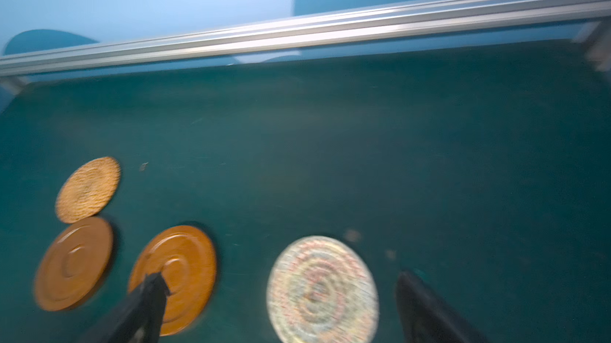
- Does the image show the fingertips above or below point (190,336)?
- above
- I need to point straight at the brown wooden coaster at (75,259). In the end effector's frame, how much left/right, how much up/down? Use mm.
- 267 millimeters left, then 195 millimeters down
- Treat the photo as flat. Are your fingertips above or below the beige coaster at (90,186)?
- below
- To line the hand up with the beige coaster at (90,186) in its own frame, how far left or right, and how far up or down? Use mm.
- 299 millimeters left, then 153 millimeters down
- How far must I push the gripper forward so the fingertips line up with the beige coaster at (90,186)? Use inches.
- 10.8 inches
